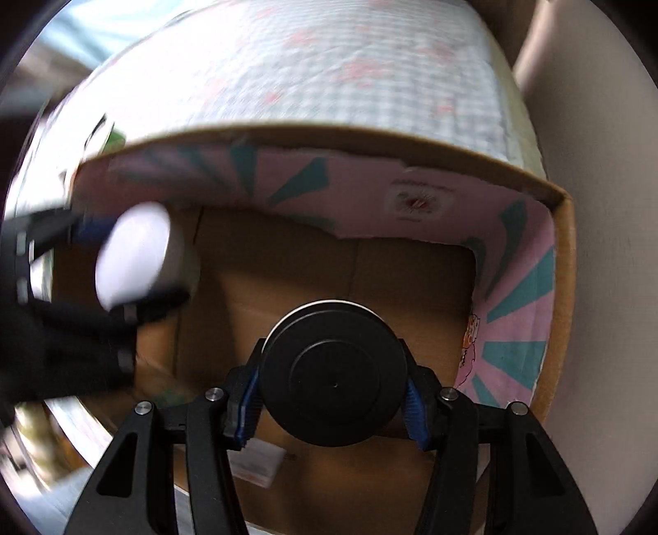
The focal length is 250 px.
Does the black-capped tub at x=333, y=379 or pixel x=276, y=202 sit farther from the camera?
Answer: Pixel x=276, y=202.
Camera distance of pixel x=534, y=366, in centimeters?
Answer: ~7.2cm.
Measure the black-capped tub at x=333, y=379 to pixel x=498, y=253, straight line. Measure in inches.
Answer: ~4.4in.
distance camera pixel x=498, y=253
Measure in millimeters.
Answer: ~118mm.
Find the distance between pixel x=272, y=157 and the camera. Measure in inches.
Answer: ~3.6in.
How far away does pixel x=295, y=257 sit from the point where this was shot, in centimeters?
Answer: ~17.3cm.
